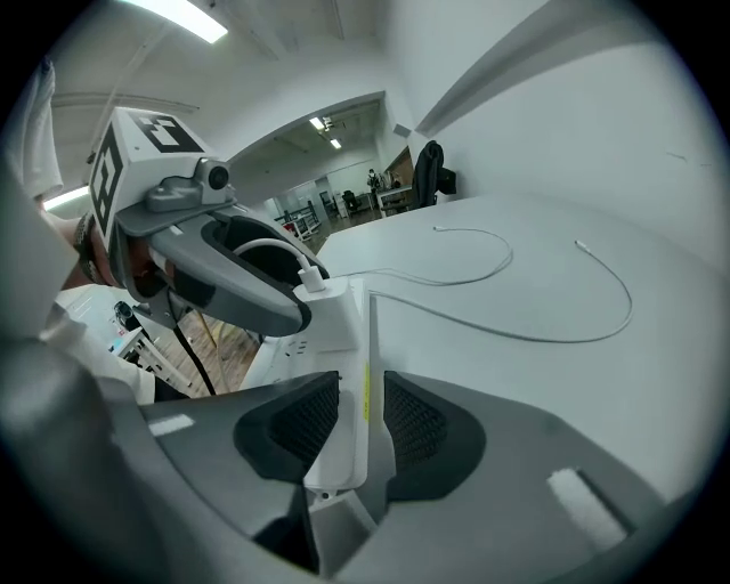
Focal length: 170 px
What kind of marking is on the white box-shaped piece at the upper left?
Black-and-white square marker patterns
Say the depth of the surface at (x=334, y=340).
It's 138 millimeters away.
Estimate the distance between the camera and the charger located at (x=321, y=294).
I'd say 113 millimeters.
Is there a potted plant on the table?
No, there isn't.
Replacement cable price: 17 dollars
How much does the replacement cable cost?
The replacement cable costs 17 dollars.
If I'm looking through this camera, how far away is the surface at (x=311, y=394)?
Somewhere near 78 millimeters.
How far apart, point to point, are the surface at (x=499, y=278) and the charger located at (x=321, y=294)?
They're about 216 millimeters apart.
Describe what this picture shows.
A wide-angle view shows two grey grippers working around a white power strip with a charger plugged in, beside white cables on a pale table in a large indoor room.
